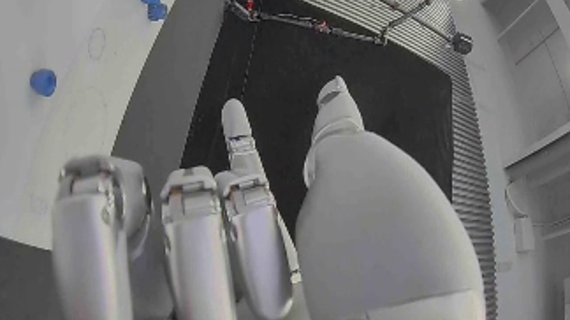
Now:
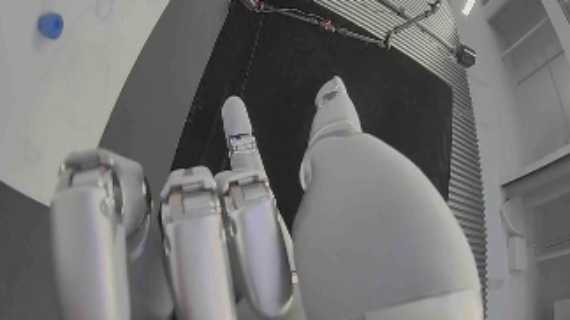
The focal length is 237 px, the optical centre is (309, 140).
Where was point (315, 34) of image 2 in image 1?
[311, 36]
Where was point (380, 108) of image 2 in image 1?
[380, 103]
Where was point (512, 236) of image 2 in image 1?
[518, 217]
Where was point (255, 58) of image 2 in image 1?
[252, 66]
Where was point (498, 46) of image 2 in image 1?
[494, 28]
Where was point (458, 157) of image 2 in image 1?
[460, 144]
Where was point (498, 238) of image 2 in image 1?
[504, 220]
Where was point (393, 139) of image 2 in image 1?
[394, 134]
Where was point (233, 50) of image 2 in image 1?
[229, 59]
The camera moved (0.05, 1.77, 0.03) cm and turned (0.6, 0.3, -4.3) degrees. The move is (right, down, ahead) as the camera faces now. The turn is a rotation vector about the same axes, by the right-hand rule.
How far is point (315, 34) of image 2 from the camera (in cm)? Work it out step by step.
Same point in image 1: (311, 36)
Lens distortion: too large to triangulate
Depth: about 100.2 cm
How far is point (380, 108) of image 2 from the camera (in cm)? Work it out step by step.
Same point in image 1: (380, 103)
Lens distortion: too large to triangulate
Depth: about 101.5 cm
